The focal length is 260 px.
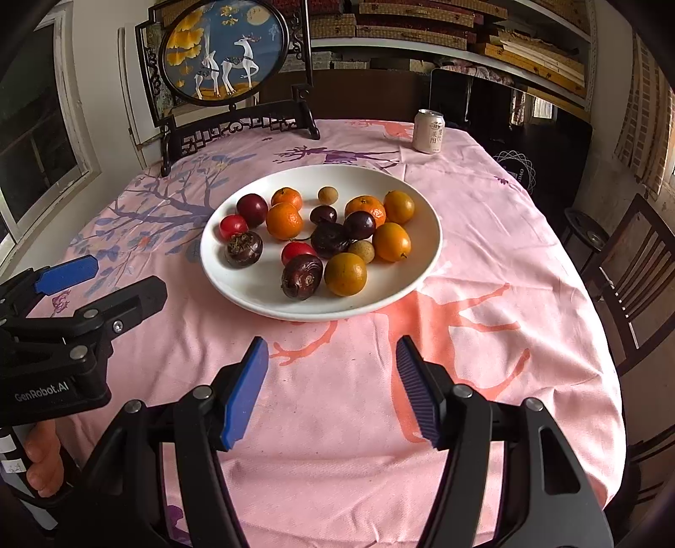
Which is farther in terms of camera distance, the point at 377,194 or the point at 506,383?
the point at 377,194

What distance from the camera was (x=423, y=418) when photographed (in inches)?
3.01

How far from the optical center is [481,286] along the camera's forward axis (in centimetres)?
23.4

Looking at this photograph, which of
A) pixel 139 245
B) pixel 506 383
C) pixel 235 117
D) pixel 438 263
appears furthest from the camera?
pixel 235 117

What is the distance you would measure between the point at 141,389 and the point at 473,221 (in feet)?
1.374

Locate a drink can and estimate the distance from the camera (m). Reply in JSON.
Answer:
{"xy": [428, 131], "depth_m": 0.445}

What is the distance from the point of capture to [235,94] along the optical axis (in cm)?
47.1

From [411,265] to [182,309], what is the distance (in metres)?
0.229

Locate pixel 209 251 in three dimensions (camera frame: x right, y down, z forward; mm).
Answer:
(-127, -24, 244)

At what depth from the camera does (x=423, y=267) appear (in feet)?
0.711

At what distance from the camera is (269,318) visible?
0.222m

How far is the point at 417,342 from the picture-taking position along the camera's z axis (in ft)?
0.656

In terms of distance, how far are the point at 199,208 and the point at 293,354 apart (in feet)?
0.949

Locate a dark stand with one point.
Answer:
[226,55]

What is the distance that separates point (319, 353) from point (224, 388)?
127 mm

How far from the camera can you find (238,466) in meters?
0.133

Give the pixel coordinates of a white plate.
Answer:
(253, 295)

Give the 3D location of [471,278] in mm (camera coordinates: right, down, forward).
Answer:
(141, 4, 242)

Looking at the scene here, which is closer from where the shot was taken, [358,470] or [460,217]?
[358,470]

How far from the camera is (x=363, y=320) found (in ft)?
0.720
